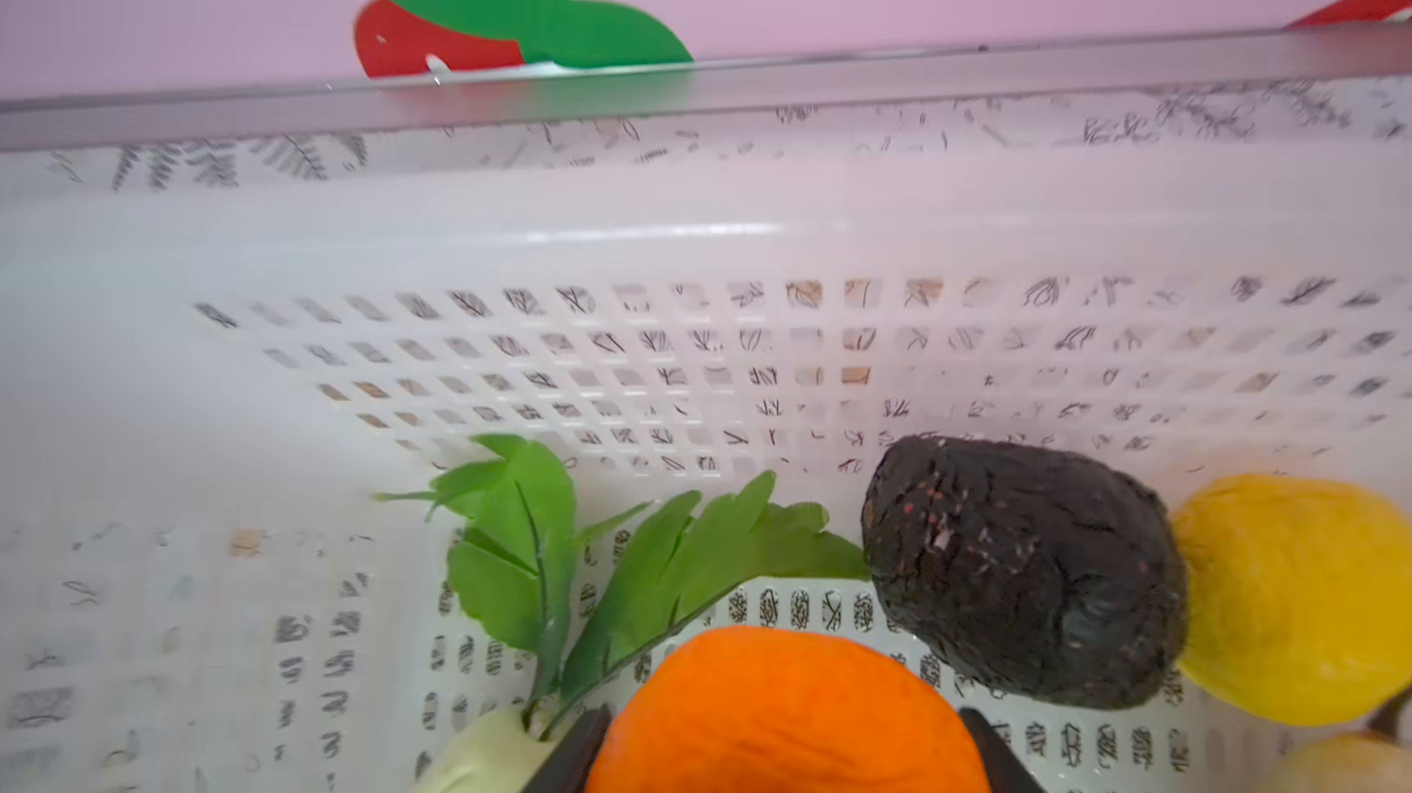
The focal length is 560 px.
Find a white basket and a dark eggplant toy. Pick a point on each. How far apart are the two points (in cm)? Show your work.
White basket: at (1192, 311), depth ≈ 10.1 cm
Dark eggplant toy: at (1020, 552), depth ≈ 11.2 cm
Difference in the image plane ≈ 5.1 cm
Depth difference = 11.2 - 10.1 = 1.1 cm
Straight-line distance = √(difference in the image plane² + depth difference²) = √(5.1² + 1.1²) = 5.2 cm
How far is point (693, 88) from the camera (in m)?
0.24
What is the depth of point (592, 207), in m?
0.09
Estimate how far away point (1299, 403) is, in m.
0.12
